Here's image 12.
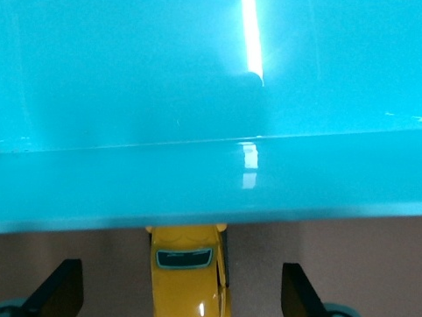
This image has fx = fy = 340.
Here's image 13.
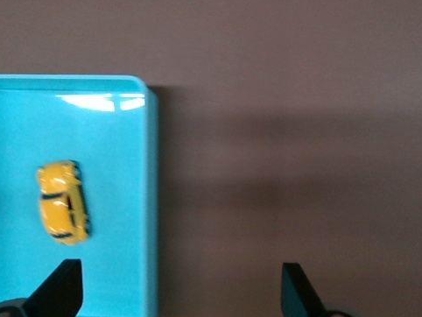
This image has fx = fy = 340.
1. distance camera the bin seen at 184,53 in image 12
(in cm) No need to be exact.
About 19 cm.
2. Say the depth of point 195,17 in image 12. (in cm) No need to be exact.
The depth is 19 cm.
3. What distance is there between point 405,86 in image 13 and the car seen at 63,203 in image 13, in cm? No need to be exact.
About 43 cm, straight-line.
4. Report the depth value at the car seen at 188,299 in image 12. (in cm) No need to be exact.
I'd say 18 cm.
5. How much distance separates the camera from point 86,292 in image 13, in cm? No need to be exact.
Roughly 45 cm.
